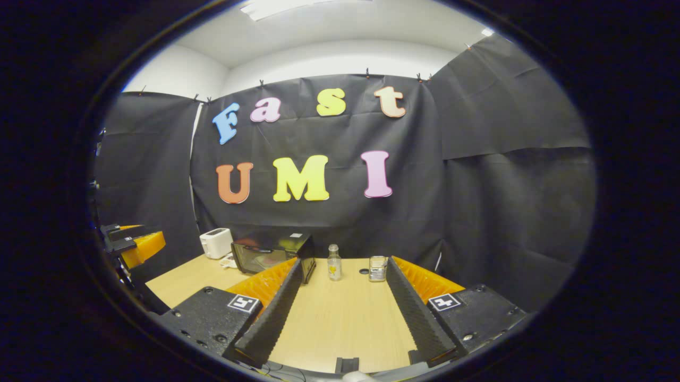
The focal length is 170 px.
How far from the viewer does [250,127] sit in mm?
1001

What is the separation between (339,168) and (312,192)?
228 mm

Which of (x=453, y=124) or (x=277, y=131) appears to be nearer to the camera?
(x=453, y=124)

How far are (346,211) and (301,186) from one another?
32.8 centimetres

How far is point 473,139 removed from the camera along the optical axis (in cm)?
62.5

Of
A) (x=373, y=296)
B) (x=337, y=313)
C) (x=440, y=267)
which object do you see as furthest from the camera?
(x=440, y=267)

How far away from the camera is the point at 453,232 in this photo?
840 millimetres

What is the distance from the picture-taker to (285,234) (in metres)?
0.79

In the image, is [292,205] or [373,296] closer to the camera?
[373,296]

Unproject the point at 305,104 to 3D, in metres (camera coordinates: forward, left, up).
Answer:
(1.021, 0.250, 0.727)

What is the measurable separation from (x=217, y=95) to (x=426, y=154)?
177.4 centimetres

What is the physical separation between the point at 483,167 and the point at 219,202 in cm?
151.5

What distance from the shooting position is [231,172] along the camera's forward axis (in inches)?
37.29

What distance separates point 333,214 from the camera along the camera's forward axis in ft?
3.35

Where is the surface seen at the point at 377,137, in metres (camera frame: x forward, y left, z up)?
(1.005, -0.233, 0.417)

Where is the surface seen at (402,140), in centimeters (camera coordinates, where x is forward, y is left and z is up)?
(96.4, -39.0, 39.3)

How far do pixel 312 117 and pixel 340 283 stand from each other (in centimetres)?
110.8

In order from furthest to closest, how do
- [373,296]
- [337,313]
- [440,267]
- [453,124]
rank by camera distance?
[440,267], [453,124], [373,296], [337,313]

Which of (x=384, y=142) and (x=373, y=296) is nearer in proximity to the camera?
(x=373, y=296)

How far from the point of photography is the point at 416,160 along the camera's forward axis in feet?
3.20

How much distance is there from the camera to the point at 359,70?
100.1cm

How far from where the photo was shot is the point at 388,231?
3.279 ft

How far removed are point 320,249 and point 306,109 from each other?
1076mm
